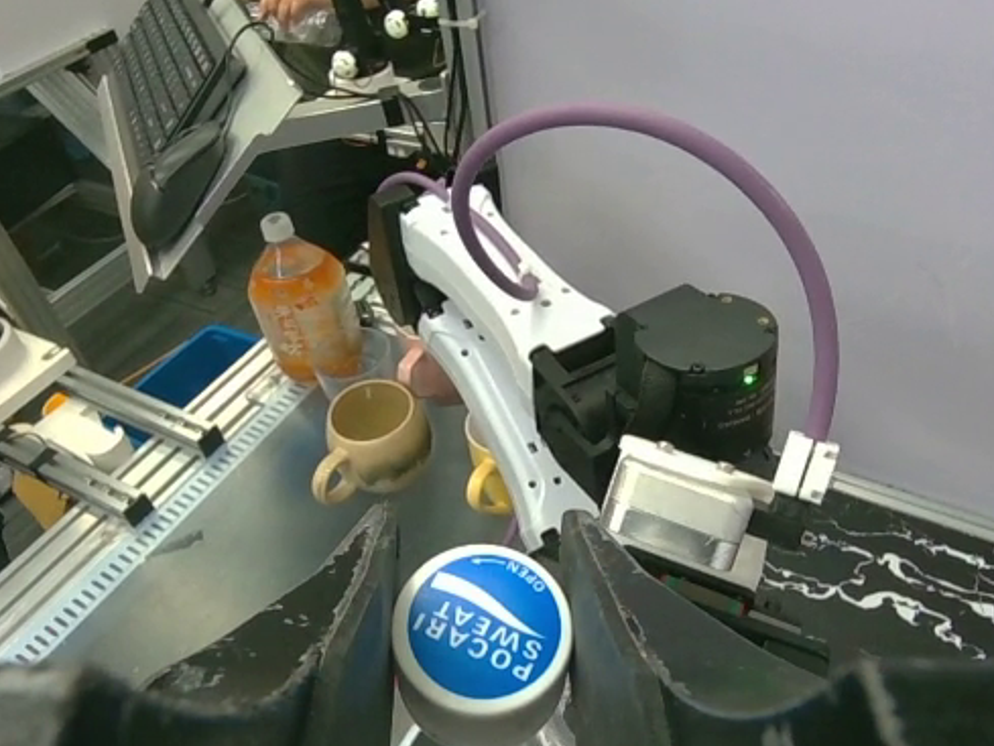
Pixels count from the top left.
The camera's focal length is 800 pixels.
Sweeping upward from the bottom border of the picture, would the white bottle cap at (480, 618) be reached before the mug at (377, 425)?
Yes
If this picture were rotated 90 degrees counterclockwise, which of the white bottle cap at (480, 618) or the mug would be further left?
The mug
